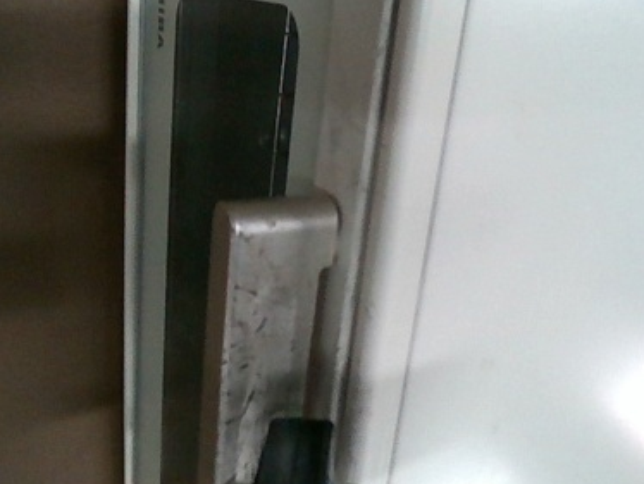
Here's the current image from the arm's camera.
> From the camera's point of view, how much farther is the point at (69, 217) than the point at (233, 88)? Measure in inches. Just the number.
4.4
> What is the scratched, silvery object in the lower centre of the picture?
It appears to be a metallic bar-shaped handle.
> How far does the point at (133, 209) lie from the point of view of this shot? Measure in inches. Just the number.
11.5
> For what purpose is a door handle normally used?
It is normally gripped in order to pull or push a door open or closed.
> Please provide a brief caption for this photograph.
Close-up of a scuffed metallic handle
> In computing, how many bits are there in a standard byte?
Eight bits
